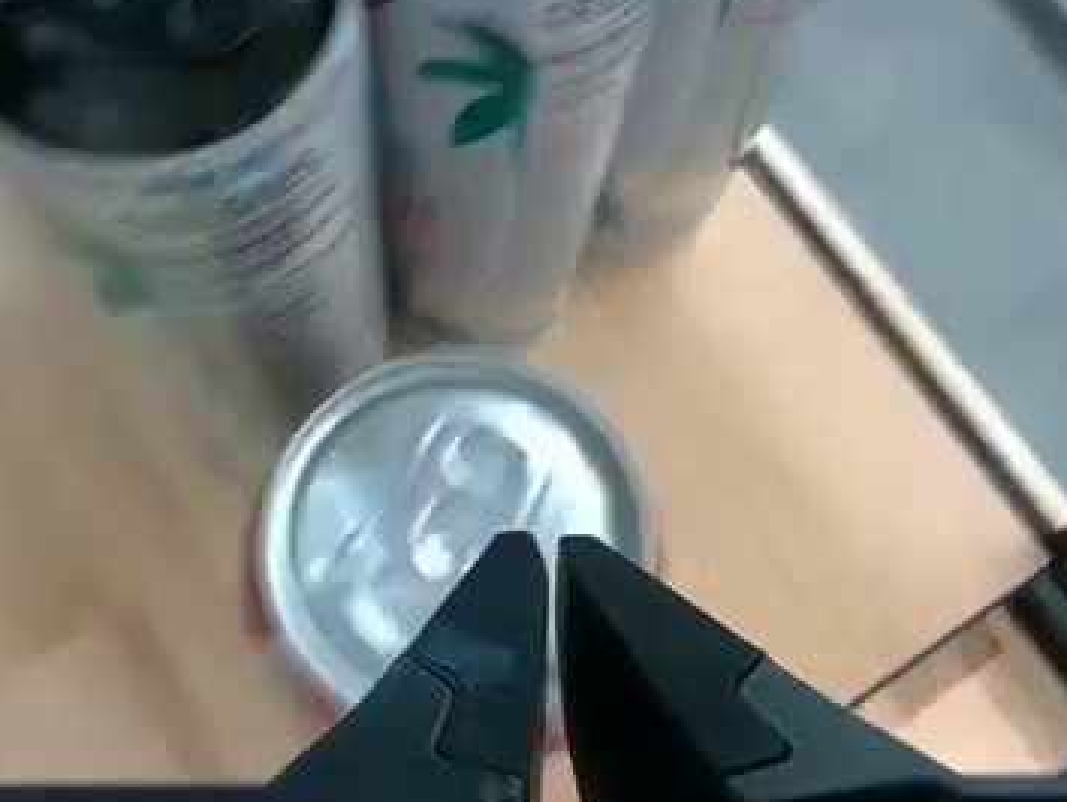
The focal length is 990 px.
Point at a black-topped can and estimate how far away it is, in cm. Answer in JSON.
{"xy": [140, 4], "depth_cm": 12.6}
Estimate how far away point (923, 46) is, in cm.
141.0
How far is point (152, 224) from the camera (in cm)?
13.1
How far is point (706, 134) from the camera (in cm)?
23.1
